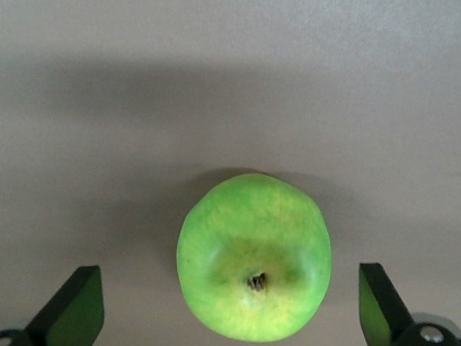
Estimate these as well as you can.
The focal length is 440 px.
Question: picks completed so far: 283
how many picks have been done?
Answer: 283 picks

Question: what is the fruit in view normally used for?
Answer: Eating

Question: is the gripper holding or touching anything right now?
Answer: No, the fingers are open and not touching anything.

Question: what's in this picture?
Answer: A green apple on a plain grey surface, with the two gripper fingers visible at the bottom corners.

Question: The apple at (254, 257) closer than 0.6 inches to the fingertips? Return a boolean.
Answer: False

